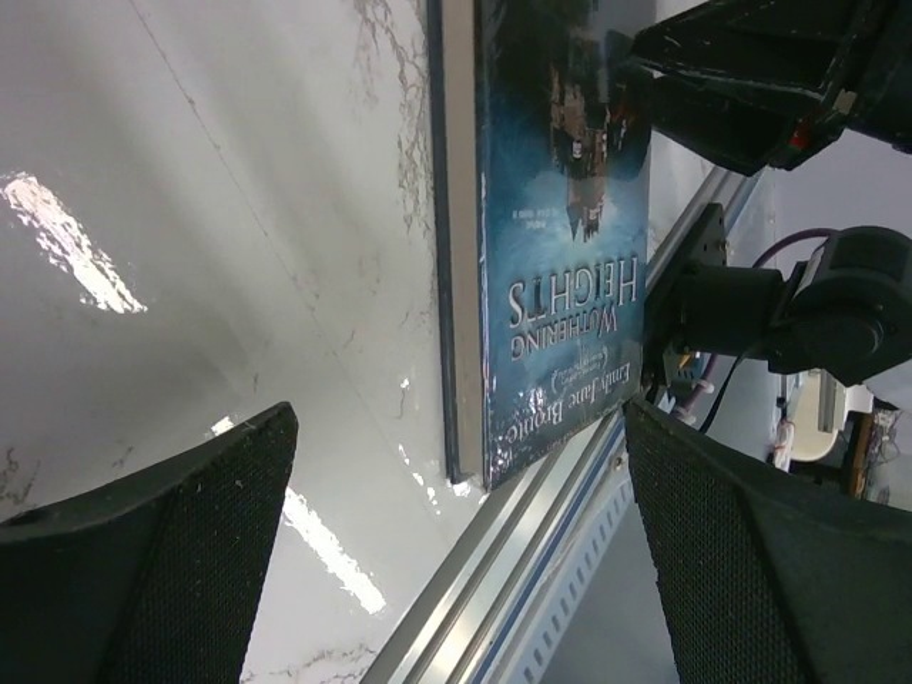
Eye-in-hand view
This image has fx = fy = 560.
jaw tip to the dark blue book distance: 129 mm
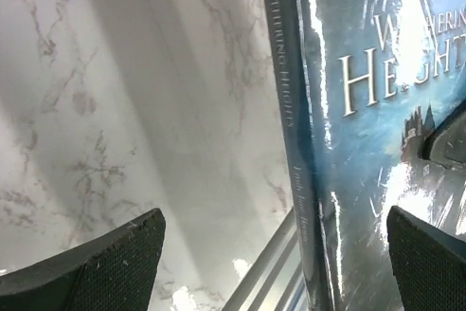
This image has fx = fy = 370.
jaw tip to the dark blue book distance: 89 mm
